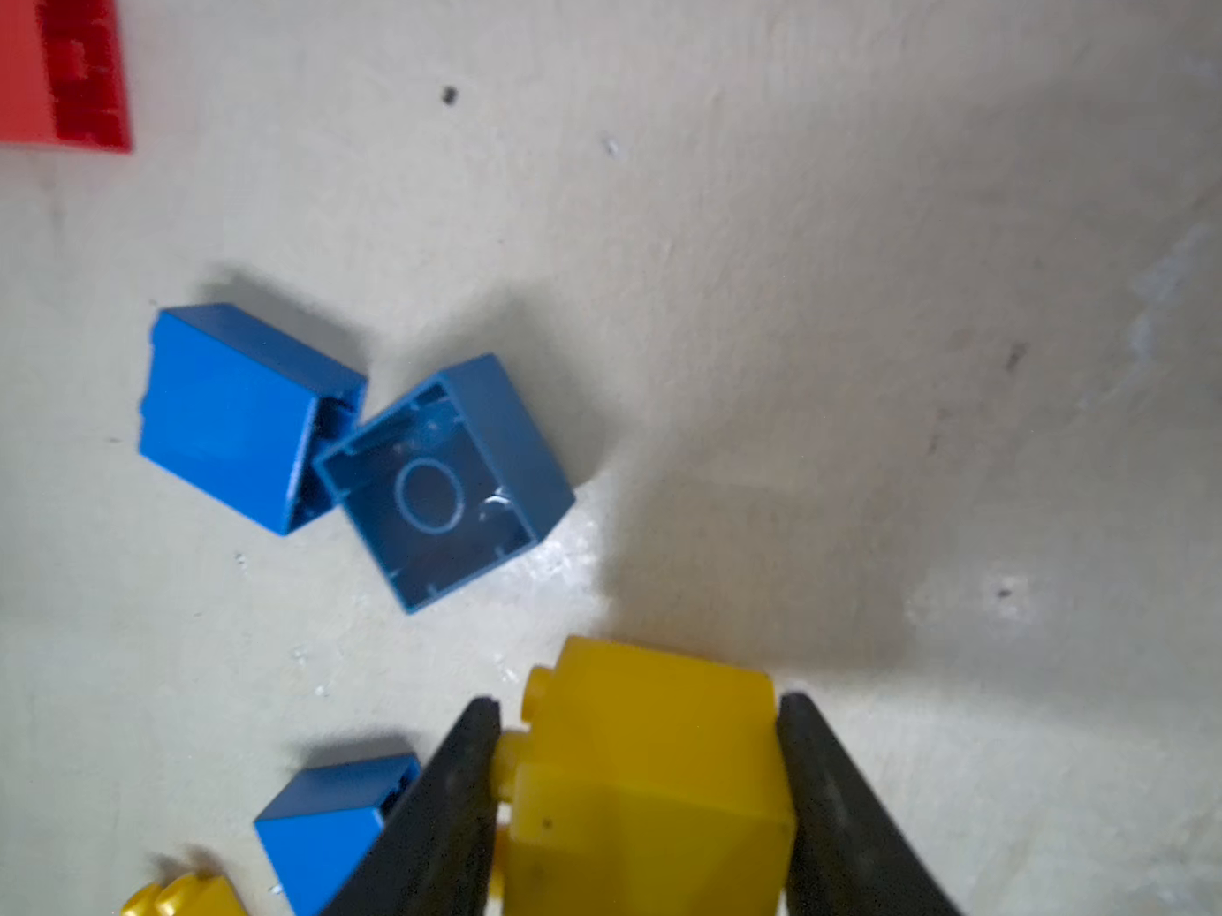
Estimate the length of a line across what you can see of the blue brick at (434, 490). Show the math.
Real size ≈ 3.6 cm
Edge pixels: (361, 536), (535, 428)
Apparent size = √((535 − 361)² + (536 − 428)²) = 205 px
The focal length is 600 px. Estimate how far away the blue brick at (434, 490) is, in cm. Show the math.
Distance = focal length × real size ÷ apparent size = 600 × 3.6 ÷ 205 = 10.5 cm
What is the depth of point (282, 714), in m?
0.155
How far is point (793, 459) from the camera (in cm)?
11.1
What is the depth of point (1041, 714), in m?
0.110
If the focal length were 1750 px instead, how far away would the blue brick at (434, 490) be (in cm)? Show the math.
Distance = focal length × real size ÷ apparent size = 1750 × 3.6 ÷ 205 = 30.7 cm
